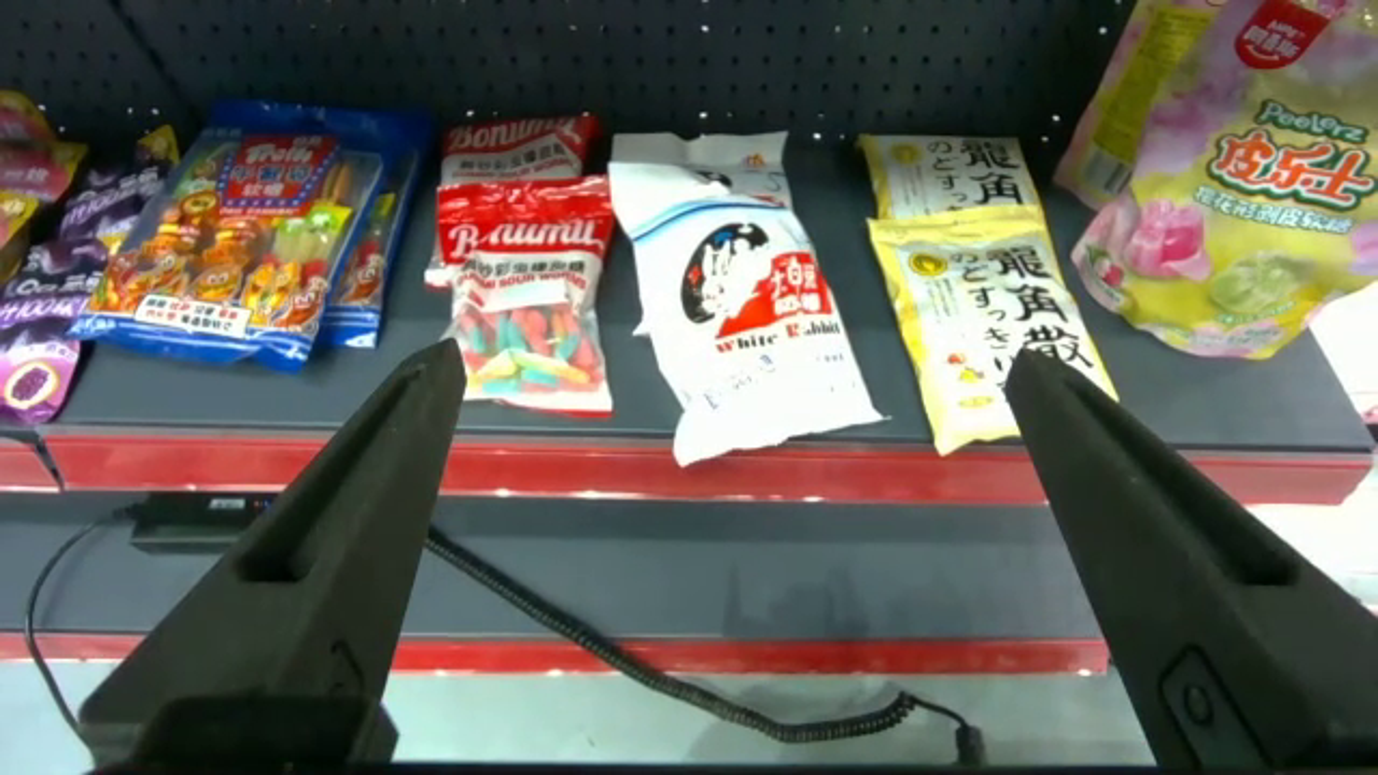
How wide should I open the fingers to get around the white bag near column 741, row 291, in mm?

116 millimetres.

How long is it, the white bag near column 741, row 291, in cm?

17.8 centimetres.

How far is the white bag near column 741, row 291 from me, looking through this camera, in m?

0.450 metres.

